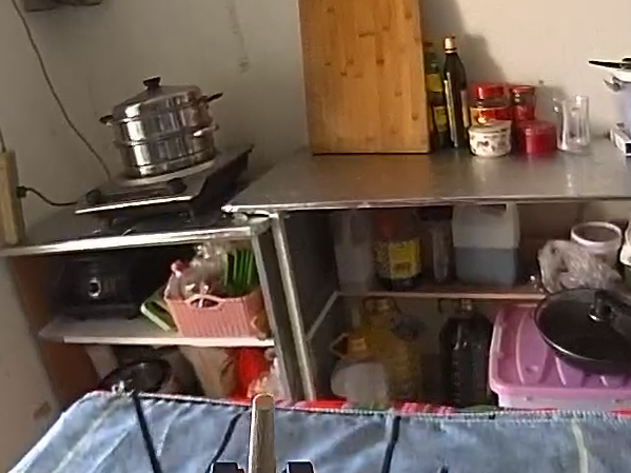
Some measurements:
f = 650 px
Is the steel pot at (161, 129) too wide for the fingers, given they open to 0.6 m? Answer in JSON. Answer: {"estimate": false}
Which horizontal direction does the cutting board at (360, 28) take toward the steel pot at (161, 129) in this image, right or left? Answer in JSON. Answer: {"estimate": "left"}
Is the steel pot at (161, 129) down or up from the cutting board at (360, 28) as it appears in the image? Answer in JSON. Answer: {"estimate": "down"}
